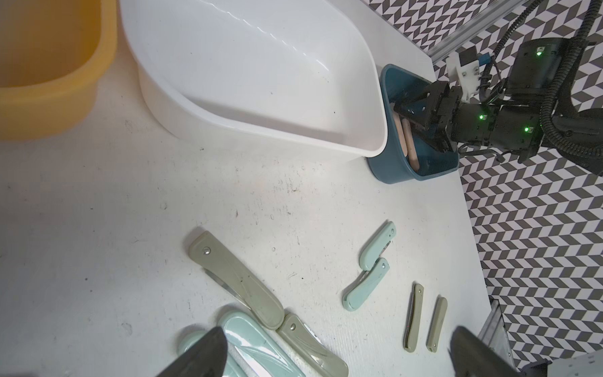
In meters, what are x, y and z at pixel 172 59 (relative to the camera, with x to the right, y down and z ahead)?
(-0.108, -0.103, 0.219)

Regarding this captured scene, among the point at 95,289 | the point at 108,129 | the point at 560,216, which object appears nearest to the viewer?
the point at 95,289

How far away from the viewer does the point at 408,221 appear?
0.39 meters

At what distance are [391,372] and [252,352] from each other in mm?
216

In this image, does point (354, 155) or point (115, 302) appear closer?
point (115, 302)

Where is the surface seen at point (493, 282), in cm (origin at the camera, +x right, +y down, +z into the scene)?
(59.1, 26.9, 61.2)

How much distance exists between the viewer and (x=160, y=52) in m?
0.21

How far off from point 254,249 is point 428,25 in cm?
72.2

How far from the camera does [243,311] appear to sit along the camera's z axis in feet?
0.64

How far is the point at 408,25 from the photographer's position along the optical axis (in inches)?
23.44

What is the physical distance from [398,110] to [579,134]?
23.3 centimetres

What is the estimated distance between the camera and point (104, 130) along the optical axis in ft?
0.59

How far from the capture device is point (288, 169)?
0.26 m

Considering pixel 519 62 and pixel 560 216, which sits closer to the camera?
pixel 519 62

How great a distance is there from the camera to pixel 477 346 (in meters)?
0.07

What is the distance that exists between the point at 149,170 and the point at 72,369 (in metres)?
0.12

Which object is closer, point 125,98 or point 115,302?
point 115,302

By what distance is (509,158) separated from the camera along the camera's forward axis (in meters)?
0.57

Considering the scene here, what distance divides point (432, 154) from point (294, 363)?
47.3 cm

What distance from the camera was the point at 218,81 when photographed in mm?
238

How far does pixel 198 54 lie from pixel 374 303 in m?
0.33

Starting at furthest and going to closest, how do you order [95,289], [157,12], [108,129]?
1. [157,12]
2. [108,129]
3. [95,289]

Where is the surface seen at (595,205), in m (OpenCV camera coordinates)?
(0.683, 0.033, 0.440)
